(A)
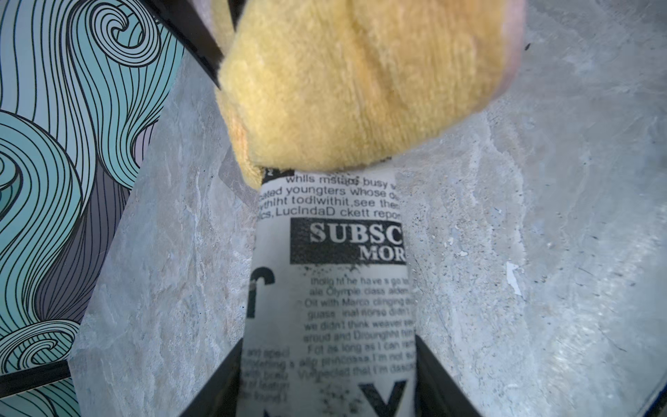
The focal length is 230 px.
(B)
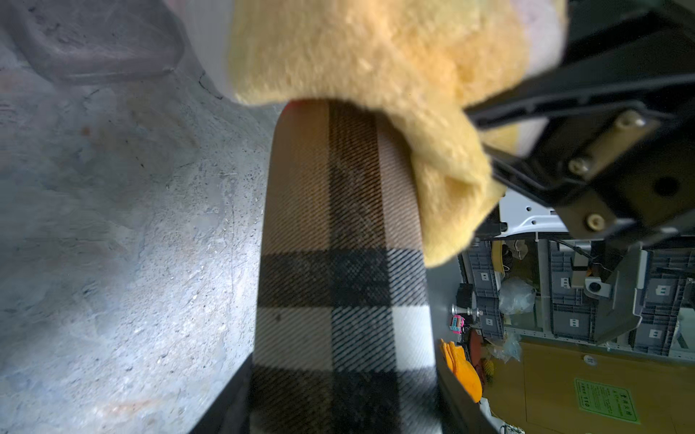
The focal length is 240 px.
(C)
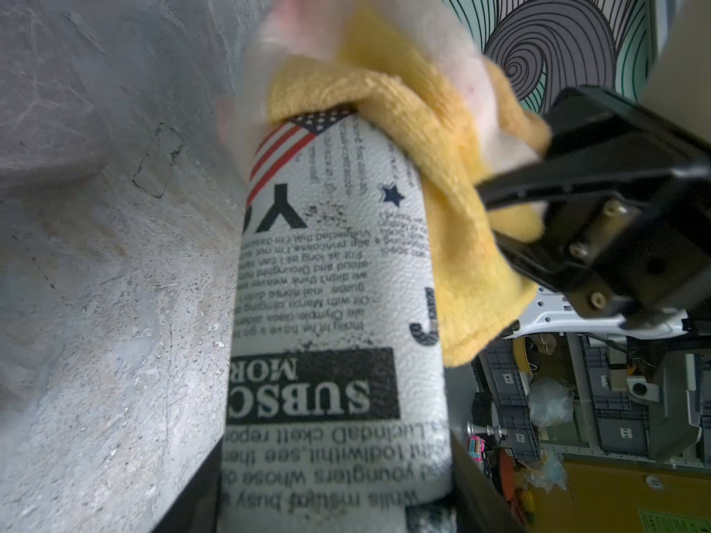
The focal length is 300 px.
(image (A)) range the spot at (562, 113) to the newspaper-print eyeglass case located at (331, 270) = 21.3 cm
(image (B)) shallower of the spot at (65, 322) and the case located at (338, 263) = the case located at (338, 263)
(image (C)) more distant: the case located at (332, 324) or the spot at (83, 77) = the spot at (83, 77)
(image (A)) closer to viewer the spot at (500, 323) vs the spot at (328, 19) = the spot at (328, 19)
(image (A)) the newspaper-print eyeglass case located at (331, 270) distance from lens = 7.5 cm
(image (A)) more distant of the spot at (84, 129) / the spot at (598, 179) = the spot at (84, 129)
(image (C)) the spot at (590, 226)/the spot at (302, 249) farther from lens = the spot at (590, 226)
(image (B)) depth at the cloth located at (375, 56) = 5.8 cm
